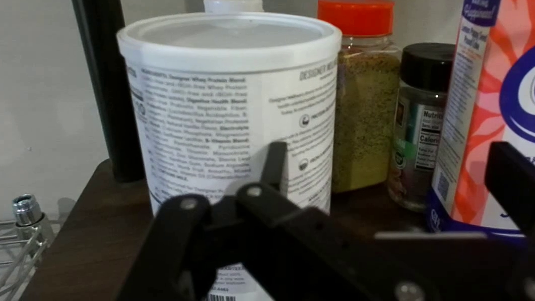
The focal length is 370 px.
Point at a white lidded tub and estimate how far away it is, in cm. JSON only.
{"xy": [233, 114], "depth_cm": 14.5}
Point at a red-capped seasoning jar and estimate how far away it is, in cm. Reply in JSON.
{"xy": [366, 109], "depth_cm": 27.0}
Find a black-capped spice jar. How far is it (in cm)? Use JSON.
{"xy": [421, 124], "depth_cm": 25.0}
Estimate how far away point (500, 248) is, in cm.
9.4
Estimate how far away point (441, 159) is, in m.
0.235
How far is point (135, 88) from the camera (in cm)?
15.6
